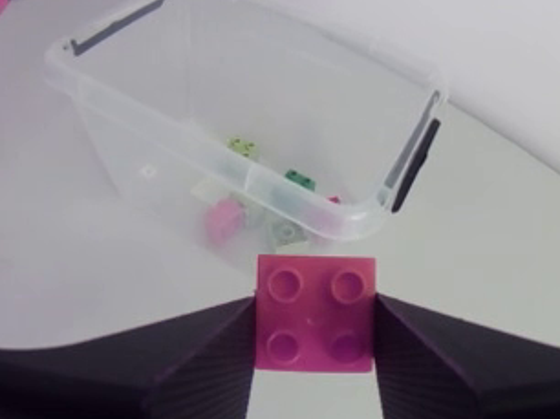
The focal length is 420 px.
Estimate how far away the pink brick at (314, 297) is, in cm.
10.7
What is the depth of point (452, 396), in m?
0.049
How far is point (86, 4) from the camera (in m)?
0.637
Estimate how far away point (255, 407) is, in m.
0.301
